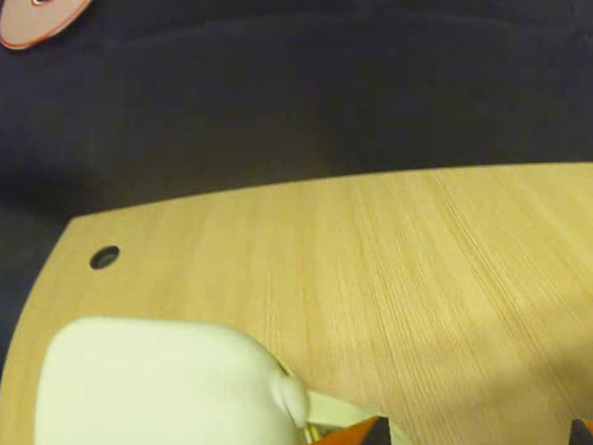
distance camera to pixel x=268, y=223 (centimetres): 69.6
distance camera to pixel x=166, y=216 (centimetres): 76.9
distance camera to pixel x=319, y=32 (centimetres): 55.9
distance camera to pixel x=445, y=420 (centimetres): 34.6
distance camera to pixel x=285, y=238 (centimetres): 65.3
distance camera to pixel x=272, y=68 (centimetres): 60.4
